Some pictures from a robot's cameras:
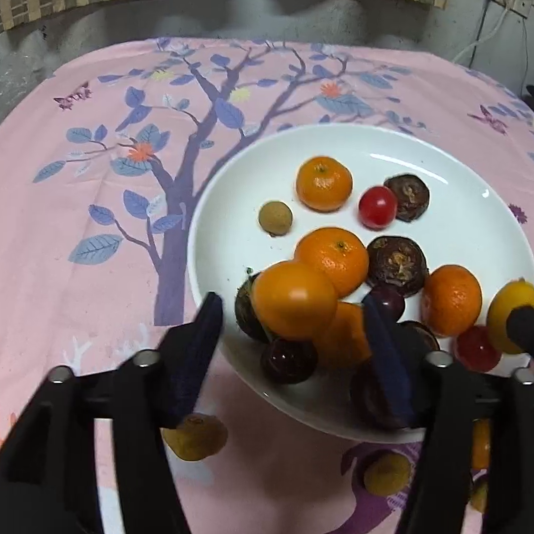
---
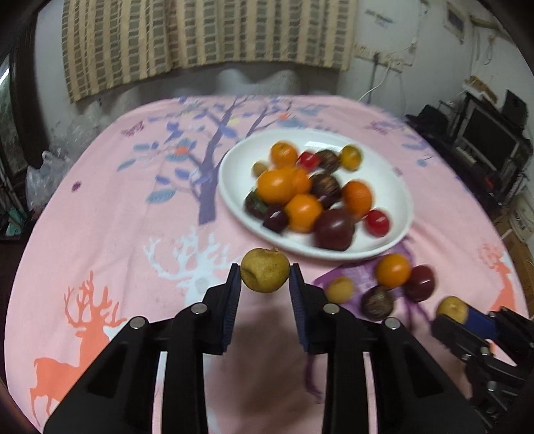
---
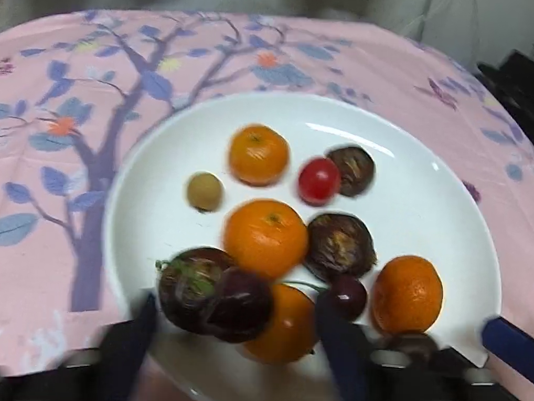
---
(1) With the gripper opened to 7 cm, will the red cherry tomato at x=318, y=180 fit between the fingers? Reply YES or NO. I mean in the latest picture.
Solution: YES
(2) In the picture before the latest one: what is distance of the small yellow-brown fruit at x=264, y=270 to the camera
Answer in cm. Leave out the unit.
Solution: 11.1
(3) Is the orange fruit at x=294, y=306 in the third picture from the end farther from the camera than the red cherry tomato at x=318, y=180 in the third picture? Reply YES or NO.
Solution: NO
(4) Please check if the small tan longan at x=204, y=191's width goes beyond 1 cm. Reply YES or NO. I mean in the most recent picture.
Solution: YES
